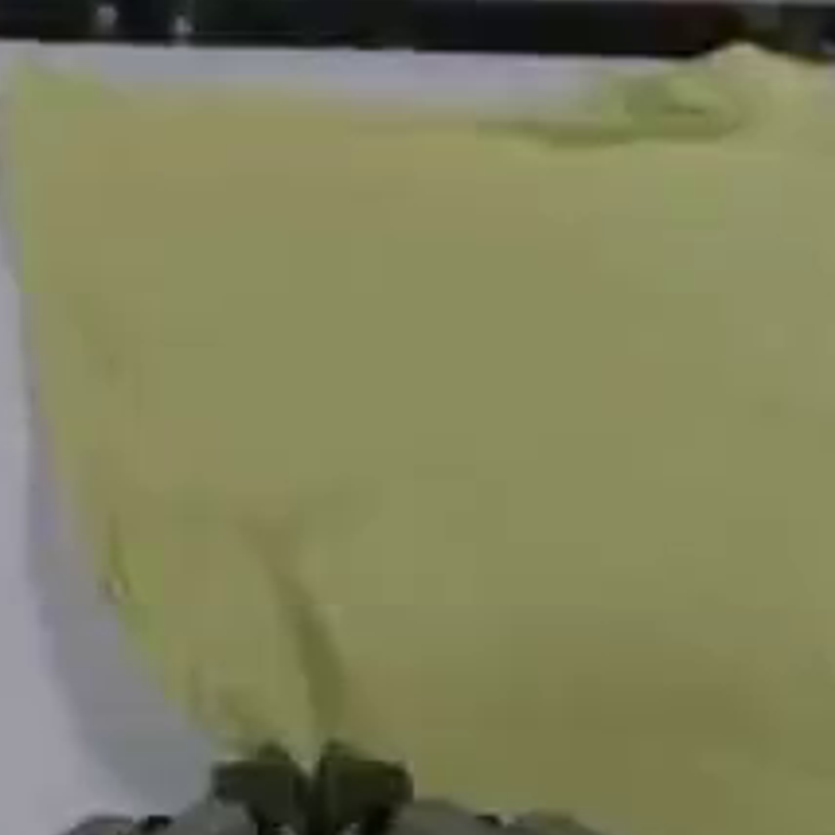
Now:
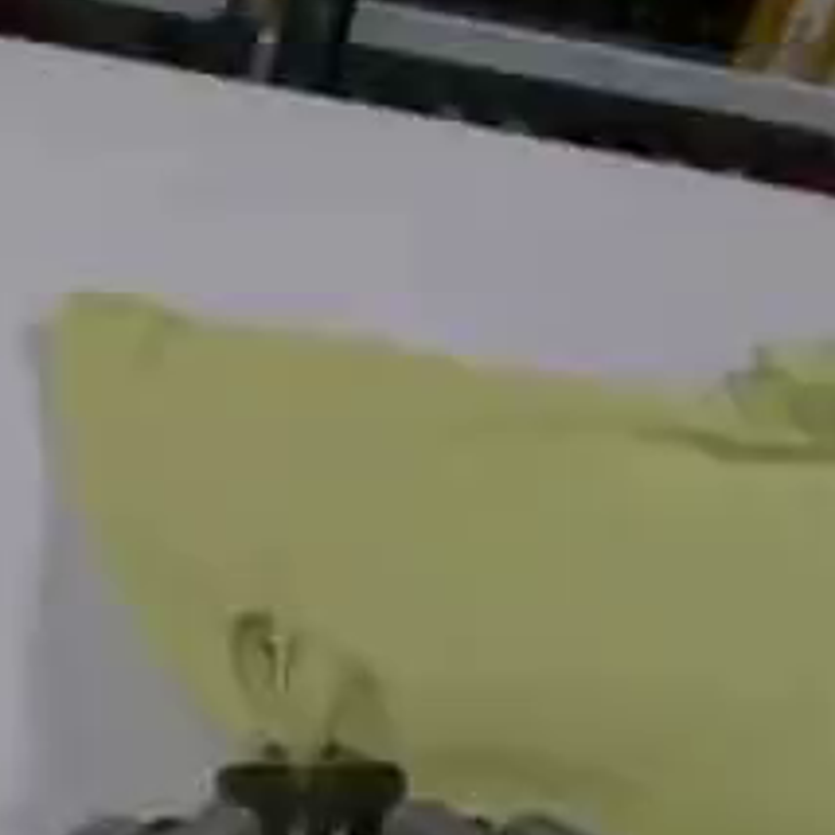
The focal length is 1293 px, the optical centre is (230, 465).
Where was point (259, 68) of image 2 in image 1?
[106, 34]
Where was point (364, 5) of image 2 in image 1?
out of view
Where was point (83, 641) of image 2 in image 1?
out of view
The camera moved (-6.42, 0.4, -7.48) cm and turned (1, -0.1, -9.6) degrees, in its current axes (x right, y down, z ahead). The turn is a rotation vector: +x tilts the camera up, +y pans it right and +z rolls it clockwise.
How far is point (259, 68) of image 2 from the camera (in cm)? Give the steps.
In image 1: (106, 34)
Lens distortion: small
With the camera's turn undone = (106, 34) rotated by (-1, 0.1, 9.6) degrees = (180, 45)
Shift in x = 180 - 259 = -79 px
Pixels from centre = 180 - 230 = -50 px
Depth = (focal length * move right - pixels from centre * move ahead) / shift = (1293 * (-6.42) - (-50) * (-7.48)) / (-79) = (-8301.06 - 374) / (-79) = -8675.06 / (-79) = 109.8 cm
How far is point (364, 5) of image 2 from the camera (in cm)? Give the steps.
In image 1: out of view, so can't triangulate
Estimated depth ≈ 115.8 cm
